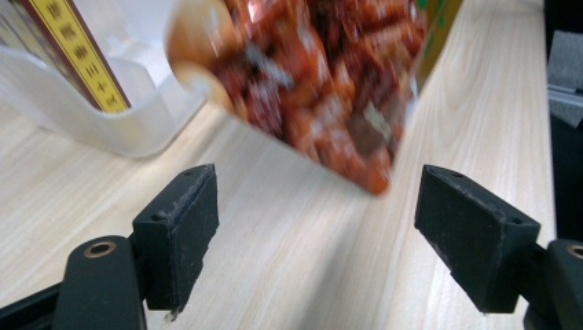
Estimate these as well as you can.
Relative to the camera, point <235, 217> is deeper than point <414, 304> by 34 mm.
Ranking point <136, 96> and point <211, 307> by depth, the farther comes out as point <136, 96>.
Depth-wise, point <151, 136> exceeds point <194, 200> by 122 mm.
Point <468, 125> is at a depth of 228 mm.
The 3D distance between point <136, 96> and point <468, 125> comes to 243 mm.
